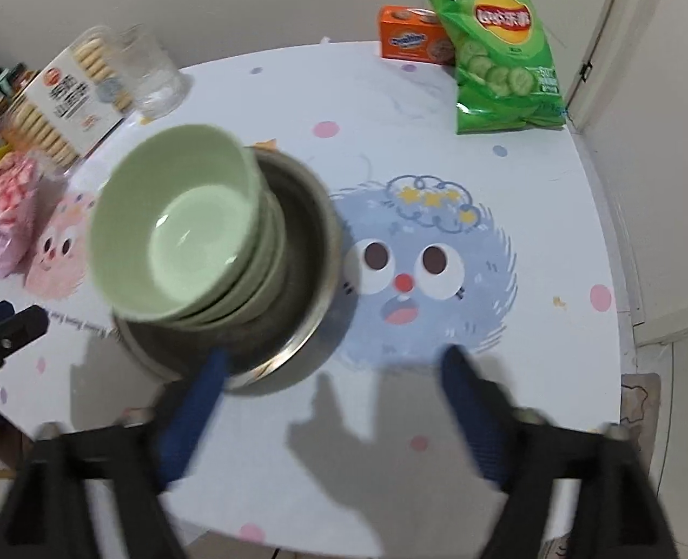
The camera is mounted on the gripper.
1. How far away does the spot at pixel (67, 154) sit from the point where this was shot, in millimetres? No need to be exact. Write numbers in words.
three hundred ten millimetres
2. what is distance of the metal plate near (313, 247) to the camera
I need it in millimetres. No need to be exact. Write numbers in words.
two hundred nineteen millimetres
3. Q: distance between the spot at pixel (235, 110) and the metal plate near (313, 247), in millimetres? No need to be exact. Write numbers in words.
two hundred fourteen millimetres
